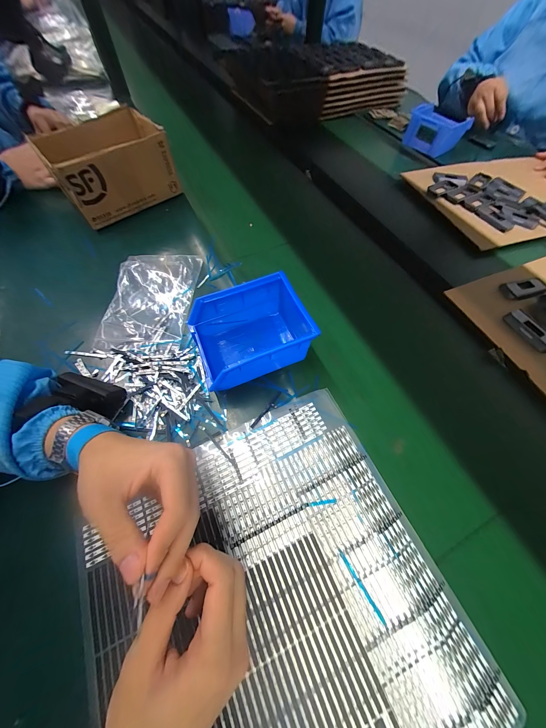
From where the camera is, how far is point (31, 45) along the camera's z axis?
0.458 meters

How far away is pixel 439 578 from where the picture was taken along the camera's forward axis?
22.7 centimetres

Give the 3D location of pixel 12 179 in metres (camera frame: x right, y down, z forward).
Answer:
(-0.536, -0.381, 0.492)

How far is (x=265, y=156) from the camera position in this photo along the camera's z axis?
796mm

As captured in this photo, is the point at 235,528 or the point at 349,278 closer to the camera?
the point at 235,528

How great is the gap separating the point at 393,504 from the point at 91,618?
1.007 ft

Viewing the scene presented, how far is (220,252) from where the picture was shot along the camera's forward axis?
45.9cm

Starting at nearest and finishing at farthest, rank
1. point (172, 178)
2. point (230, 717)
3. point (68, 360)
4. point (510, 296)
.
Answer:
1. point (230, 717)
2. point (68, 360)
3. point (510, 296)
4. point (172, 178)

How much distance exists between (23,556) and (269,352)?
32.5 cm

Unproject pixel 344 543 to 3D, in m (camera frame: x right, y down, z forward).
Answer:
(0.071, 0.178, 0.236)

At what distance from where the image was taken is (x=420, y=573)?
22.5 cm

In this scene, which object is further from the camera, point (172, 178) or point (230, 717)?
point (172, 178)

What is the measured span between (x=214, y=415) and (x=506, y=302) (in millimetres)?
506

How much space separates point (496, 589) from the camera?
235 mm

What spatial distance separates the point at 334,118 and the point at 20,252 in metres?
0.962

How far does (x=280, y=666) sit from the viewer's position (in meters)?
0.199

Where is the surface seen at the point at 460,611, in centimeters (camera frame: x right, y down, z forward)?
(17.1, 22.6, 21.8)

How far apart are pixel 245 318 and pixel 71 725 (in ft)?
1.338

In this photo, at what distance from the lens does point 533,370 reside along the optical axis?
0.333 meters

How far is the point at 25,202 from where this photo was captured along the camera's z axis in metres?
0.511

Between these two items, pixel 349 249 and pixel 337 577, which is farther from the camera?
pixel 349 249

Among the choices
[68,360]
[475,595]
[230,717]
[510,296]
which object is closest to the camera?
[230,717]

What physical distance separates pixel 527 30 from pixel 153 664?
149.4 cm
